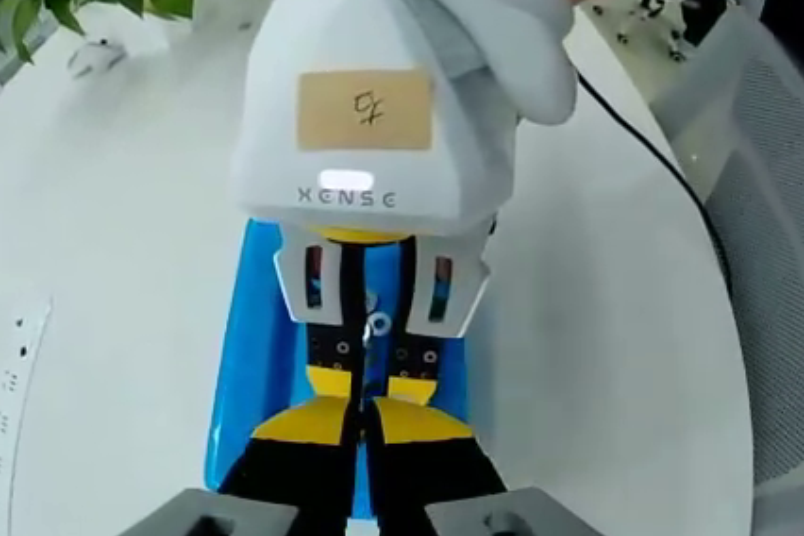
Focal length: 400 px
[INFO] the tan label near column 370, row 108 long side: 25 mm
